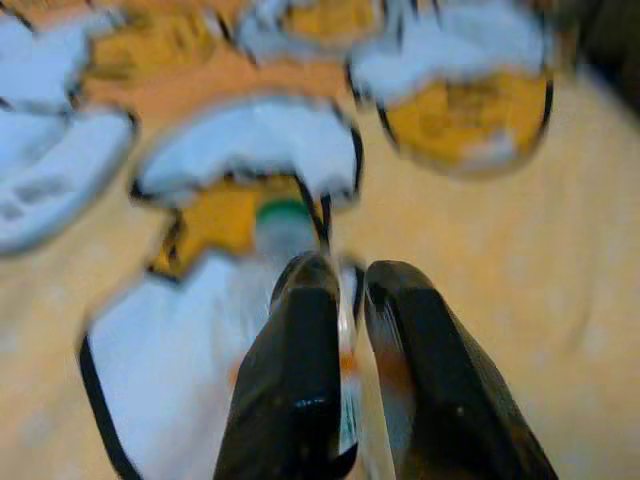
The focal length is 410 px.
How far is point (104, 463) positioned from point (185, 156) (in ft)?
0.521

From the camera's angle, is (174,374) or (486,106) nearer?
(174,374)

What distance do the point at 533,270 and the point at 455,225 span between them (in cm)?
4.1

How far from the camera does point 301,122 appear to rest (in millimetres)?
256

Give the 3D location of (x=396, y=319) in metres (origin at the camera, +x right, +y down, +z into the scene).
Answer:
(0.013, 0.014, 0.071)

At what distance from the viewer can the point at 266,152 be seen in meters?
0.238

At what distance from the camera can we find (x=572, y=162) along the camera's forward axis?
0.232 m

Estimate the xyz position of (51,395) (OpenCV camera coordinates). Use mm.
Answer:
(-105, 62, 158)

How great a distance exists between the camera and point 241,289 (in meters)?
0.179

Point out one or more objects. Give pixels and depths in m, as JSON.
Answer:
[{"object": "green cap", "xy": [282, 211], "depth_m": 0.208}]

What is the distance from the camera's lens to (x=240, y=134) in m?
0.250

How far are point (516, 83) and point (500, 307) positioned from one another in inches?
7.09

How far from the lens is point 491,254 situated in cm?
19.4

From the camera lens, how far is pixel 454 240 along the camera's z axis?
199 millimetres

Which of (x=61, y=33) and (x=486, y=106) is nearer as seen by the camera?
(x=486, y=106)

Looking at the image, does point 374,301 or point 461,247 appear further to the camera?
point 461,247

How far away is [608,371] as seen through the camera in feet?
0.528

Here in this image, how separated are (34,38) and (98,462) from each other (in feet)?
1.186
